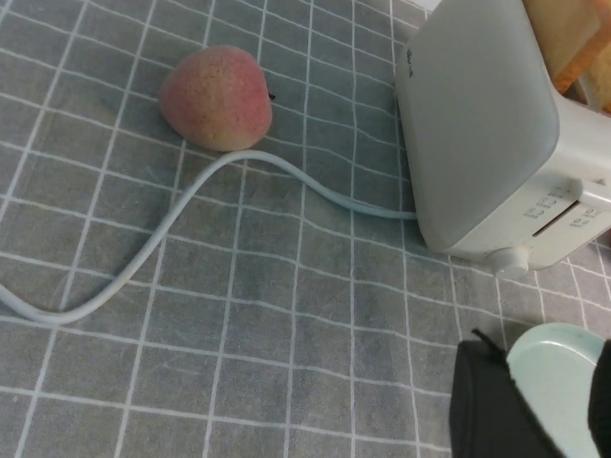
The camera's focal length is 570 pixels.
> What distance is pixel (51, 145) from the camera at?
About 38.2 cm.
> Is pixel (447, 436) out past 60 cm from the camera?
No.
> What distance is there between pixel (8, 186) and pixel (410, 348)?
About 30.3 cm.
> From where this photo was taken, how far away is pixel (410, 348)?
About 45.0 cm.
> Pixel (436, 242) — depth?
About 46.1 cm.
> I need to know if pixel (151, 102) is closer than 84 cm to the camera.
Yes.
